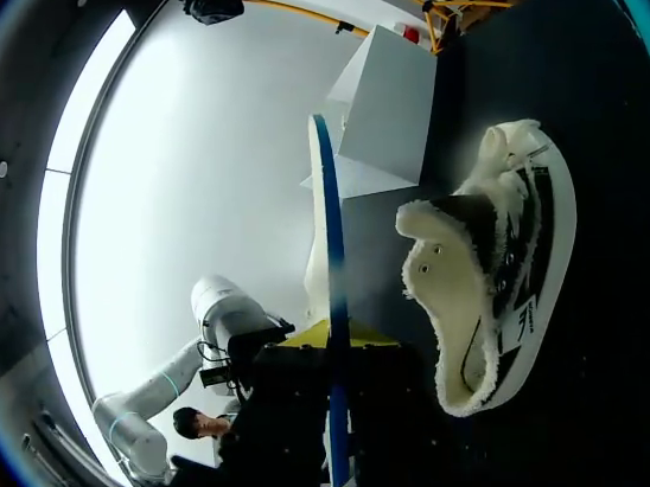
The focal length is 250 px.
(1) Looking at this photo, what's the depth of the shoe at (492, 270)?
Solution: 11.2 cm
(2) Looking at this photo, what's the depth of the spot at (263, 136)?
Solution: 144.7 cm
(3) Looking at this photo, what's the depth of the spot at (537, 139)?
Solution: 12.6 cm
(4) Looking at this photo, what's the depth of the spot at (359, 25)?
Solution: 153.3 cm
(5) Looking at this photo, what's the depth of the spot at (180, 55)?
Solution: 116.9 cm
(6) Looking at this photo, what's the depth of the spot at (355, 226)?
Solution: 60.1 cm
